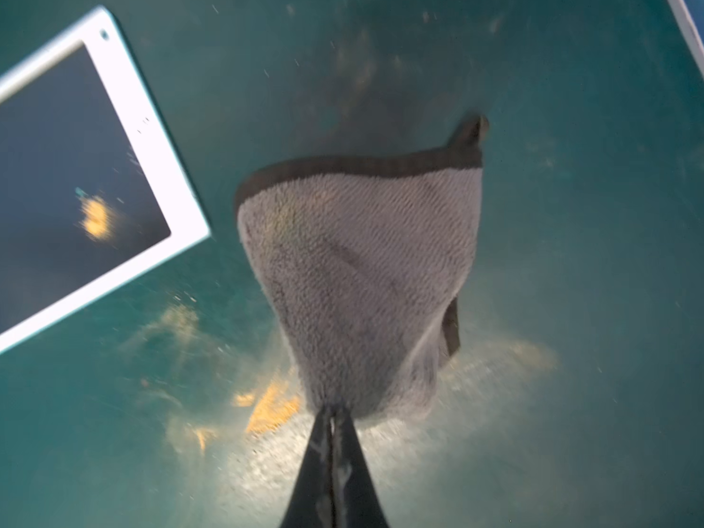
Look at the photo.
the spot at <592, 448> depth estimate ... 25.6 centimetres.
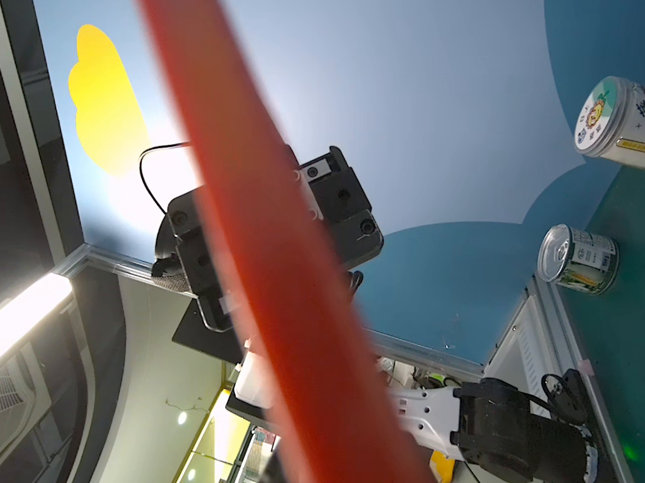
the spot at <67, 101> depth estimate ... 79.4 centimetres.
